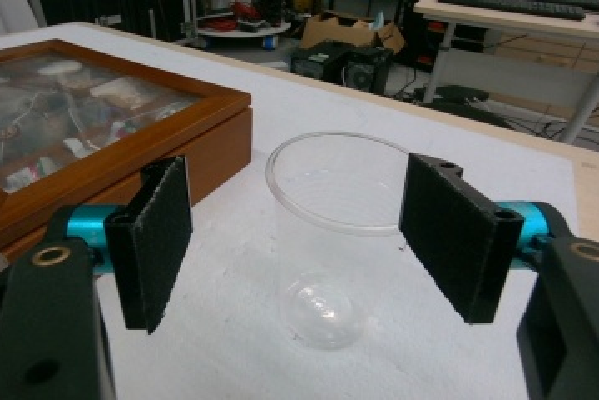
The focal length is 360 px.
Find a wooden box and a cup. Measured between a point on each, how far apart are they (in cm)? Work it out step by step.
Wooden box: at (45, 115), depth ~ 26.6 cm
Cup: at (335, 170), depth ~ 18.3 cm
Offset across the image ~ 20.4 cm
Depth offset = 26.6 - 18.3 = 8.3 cm
Distance = sqrt(offset across the image**2 + depth offset**2) = sqrt(20.4**2 + 8.3**2) = 22.0 cm
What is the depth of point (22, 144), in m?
0.236
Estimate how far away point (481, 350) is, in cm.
18.7
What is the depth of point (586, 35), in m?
1.013
